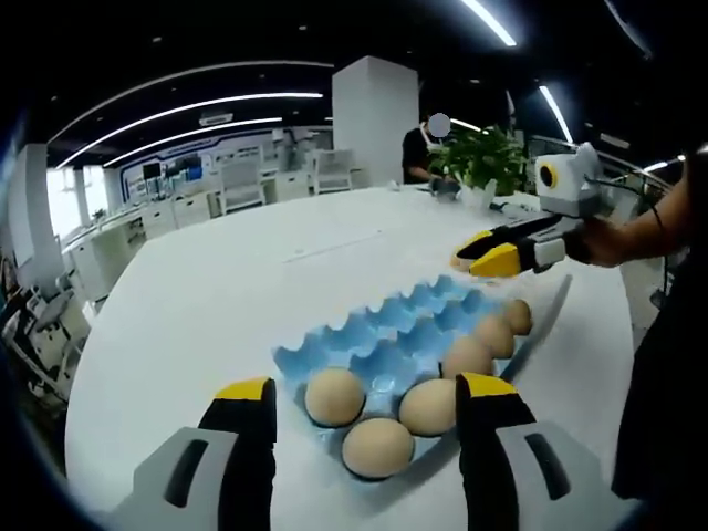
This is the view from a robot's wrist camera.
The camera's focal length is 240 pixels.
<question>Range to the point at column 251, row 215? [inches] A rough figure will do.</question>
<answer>roughly 32 inches</answer>
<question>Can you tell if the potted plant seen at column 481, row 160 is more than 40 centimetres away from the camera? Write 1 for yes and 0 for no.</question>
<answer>1</answer>
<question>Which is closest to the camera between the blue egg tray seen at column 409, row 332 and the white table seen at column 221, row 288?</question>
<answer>the blue egg tray</answer>
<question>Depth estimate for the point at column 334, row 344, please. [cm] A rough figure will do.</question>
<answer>roughly 21 centimetres</answer>
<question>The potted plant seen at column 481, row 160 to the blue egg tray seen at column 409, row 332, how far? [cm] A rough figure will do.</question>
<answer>roughly 73 centimetres</answer>
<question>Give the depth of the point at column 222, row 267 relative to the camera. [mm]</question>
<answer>roughly 416 millimetres</answer>
